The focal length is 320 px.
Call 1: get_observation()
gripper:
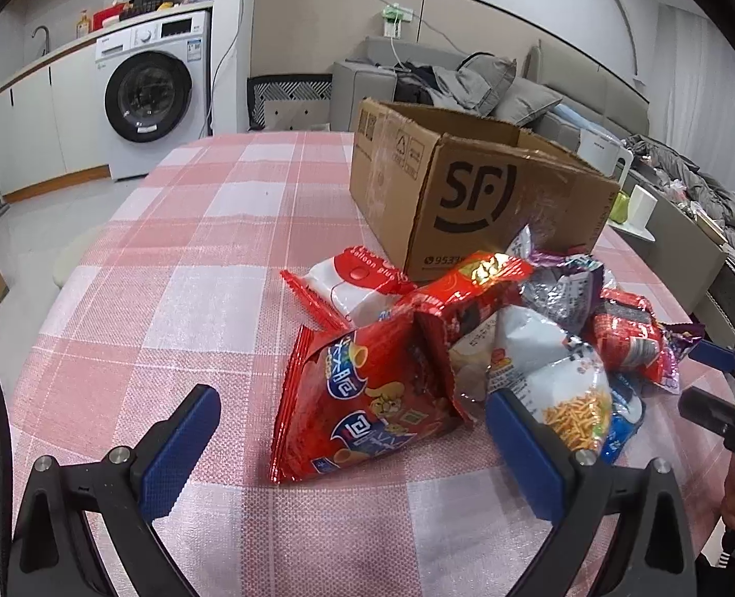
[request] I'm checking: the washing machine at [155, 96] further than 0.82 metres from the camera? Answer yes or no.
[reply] Yes.
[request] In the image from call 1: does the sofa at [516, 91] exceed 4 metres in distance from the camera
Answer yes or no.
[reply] No.
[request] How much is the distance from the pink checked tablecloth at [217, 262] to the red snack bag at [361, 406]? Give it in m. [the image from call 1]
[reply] 0.202
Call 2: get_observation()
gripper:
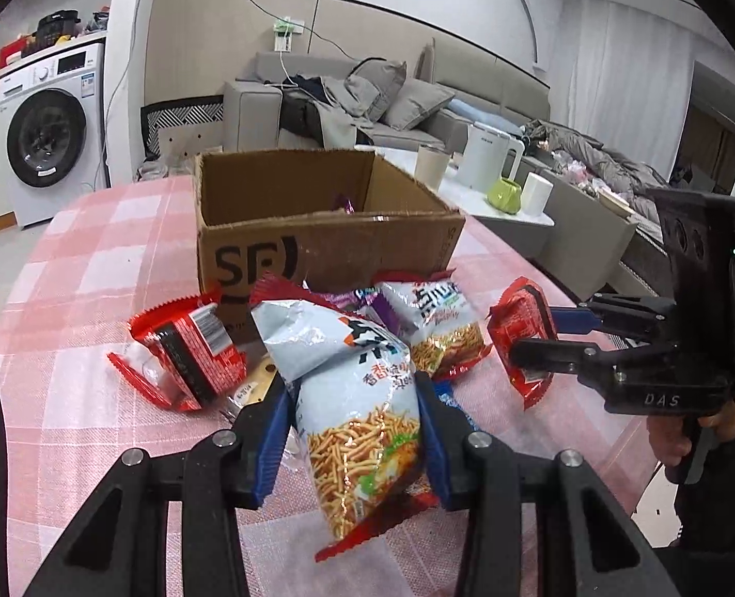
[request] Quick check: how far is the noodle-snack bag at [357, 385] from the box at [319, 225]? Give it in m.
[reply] 0.154
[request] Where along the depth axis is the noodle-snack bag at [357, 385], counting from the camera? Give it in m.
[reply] 0.103
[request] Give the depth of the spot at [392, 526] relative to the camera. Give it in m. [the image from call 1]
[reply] 0.132
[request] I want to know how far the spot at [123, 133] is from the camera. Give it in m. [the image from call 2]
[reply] 1.287
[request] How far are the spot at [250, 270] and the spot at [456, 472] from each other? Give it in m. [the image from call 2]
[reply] 0.208
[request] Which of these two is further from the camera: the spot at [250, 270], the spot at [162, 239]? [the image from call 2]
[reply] spot at [162, 239]
